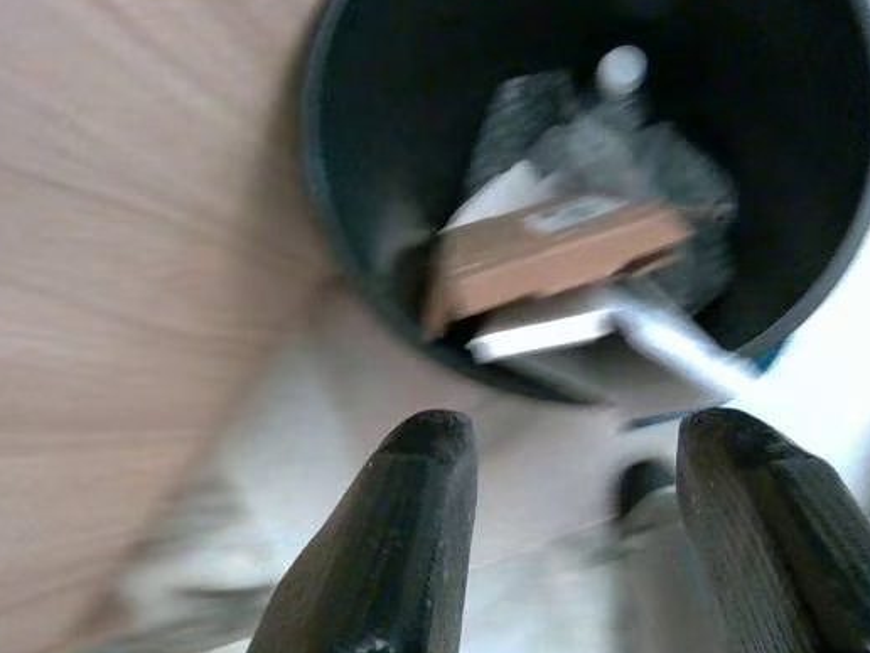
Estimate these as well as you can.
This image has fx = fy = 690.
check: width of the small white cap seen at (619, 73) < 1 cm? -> nope
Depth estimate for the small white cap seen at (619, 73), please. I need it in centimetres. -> Roughly 47.2 cm.
